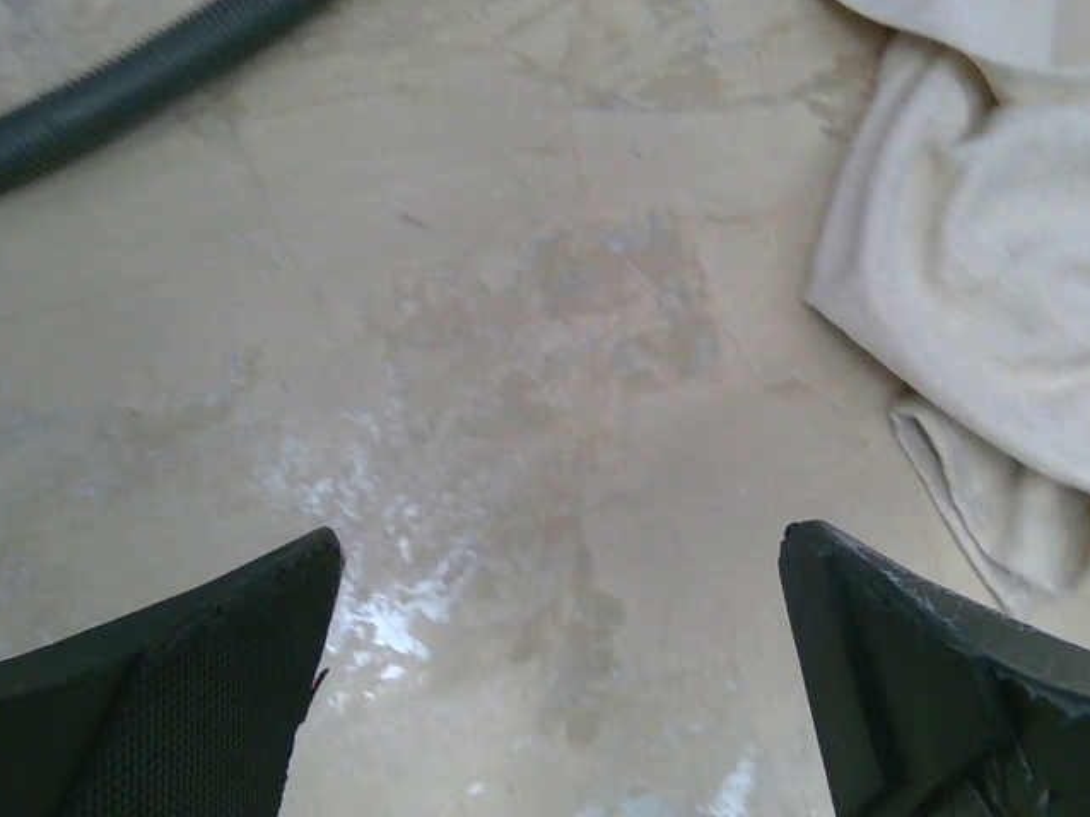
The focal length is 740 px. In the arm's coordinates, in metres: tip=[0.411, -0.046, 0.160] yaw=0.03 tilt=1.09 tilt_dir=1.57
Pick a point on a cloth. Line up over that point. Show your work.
Cloth: pixel (1070, 269)
Where the gripper would land: (566, 570)
Offset right in the picture: about 0.211 m
Offset up in the picture: about 0.125 m
Picture right, in the arm's axes = (cos(yaw), sin(yaw)) = (cos(0.03), sin(0.03)) = (1.000, 0.030)
Picture up, in the arm's axes = (-sin(yaw), cos(yaw)) = (-0.030, 1.000)
Move = offset right * picture right + offset up * picture up = 0.211 * (1.000, 0.030) + 0.125 * (-0.030, 1.000) = (0.207, 0.131) m
Goal = tip + move = (0.411, -0.046) + (0.207, 0.131) = (0.618, 0.085) m
Distance to move = sqrt(0.207^2 + 0.131^2) = 0.245 m
Lined up before the move (within 0.02 m)? 0.245 >= 0.02, so no
